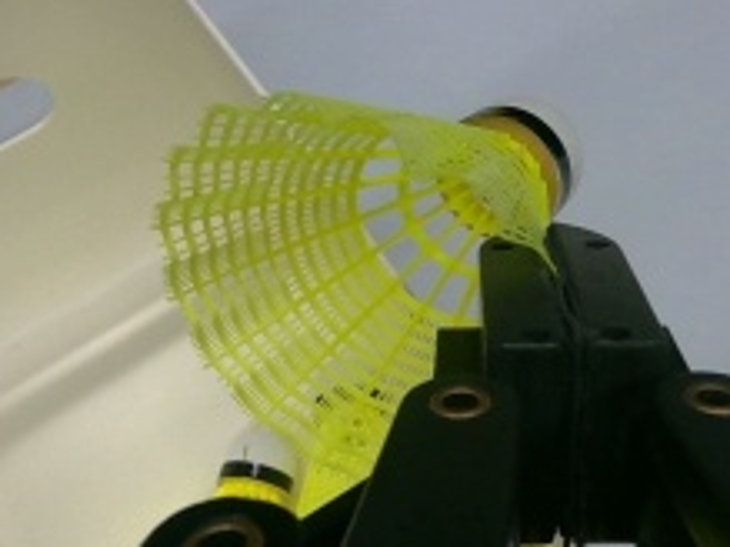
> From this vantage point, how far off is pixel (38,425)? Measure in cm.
30.7
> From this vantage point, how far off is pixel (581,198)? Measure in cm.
31.7
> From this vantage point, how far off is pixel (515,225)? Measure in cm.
12.7
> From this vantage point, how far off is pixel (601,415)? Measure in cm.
8.2
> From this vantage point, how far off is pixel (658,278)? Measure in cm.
30.0
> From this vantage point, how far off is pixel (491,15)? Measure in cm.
35.5
